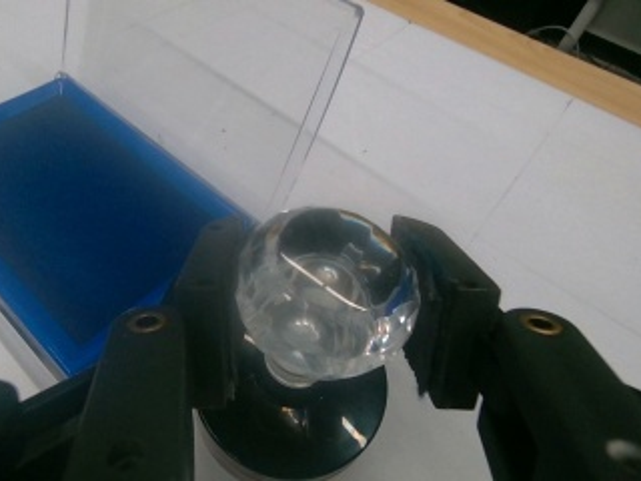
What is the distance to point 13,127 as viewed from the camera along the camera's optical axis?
0.179m

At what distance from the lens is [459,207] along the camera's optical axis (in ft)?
0.704

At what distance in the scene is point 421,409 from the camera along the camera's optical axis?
0.500ft

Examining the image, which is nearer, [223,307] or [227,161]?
[223,307]

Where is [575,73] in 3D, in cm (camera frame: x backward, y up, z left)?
(-34.5, 12.6, -19.1)

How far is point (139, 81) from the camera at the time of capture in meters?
0.233

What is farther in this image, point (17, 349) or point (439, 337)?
point (17, 349)

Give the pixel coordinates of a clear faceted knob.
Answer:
(325, 287)

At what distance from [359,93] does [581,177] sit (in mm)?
128

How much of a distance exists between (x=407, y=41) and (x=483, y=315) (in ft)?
0.889

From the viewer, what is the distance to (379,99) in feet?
0.844

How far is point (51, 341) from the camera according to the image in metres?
0.128

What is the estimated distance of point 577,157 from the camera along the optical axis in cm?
25.2

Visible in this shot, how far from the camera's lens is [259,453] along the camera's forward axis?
0.304 feet

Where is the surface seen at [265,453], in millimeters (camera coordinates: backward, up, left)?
(-93, -46, 12)

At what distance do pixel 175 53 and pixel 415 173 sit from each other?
159mm

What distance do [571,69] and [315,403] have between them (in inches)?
14.12

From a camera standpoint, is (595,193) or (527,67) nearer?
(595,193)
